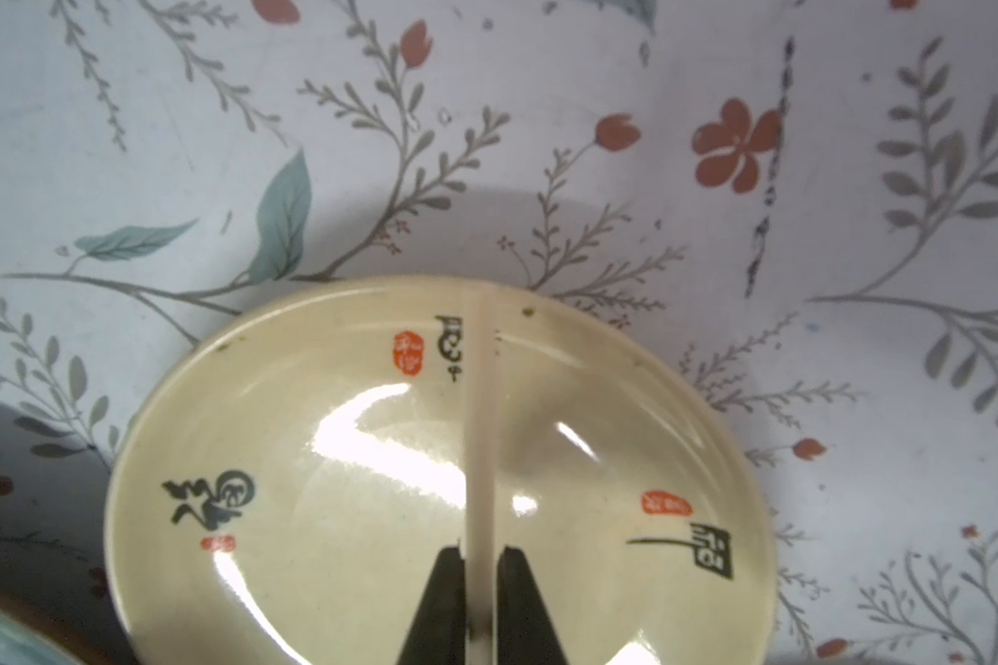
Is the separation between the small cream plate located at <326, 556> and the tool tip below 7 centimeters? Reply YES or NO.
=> YES.
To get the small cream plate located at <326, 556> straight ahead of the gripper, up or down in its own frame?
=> Down.
